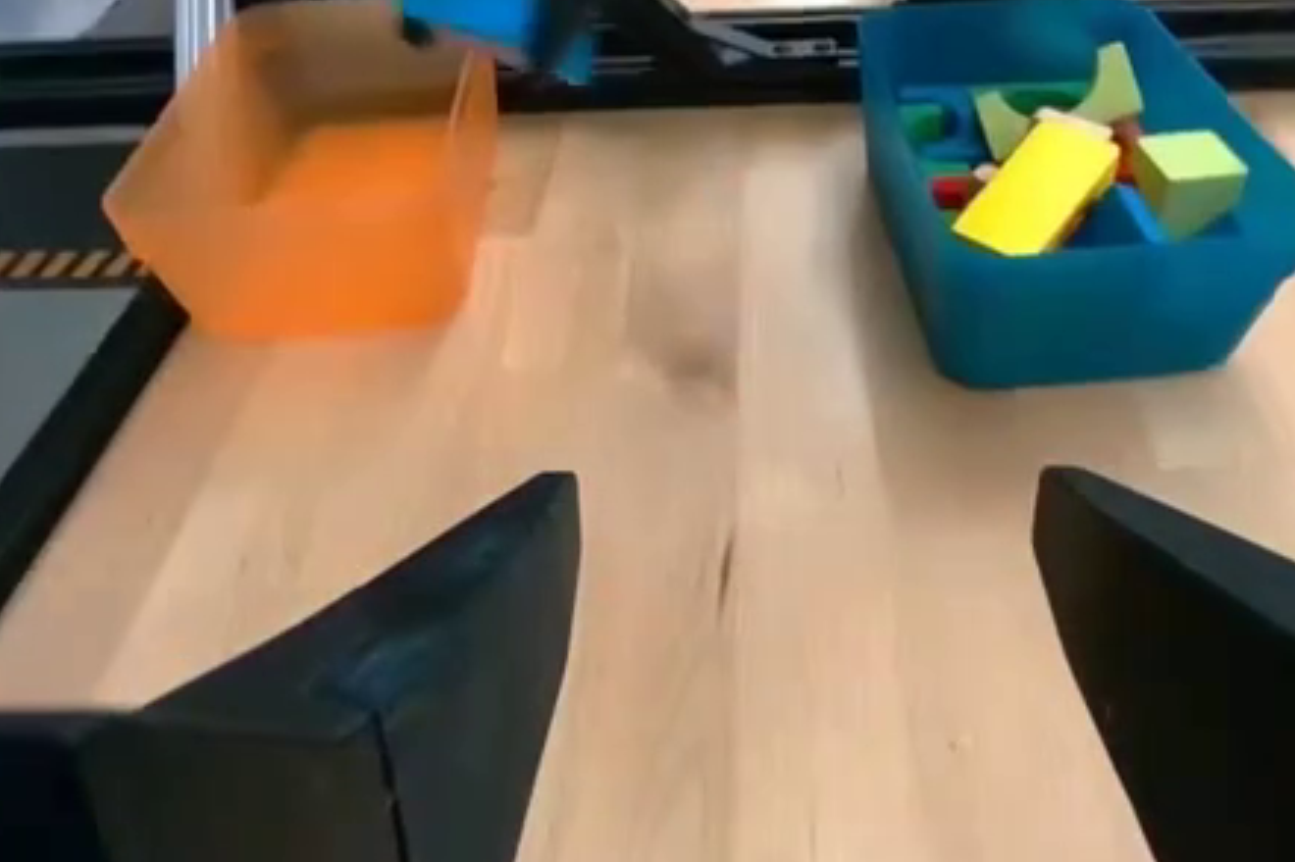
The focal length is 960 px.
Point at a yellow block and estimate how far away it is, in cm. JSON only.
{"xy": [1019, 216], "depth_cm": 31.5}
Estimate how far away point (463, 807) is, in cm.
7.2
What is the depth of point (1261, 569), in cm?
7.7
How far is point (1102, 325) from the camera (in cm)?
30.8
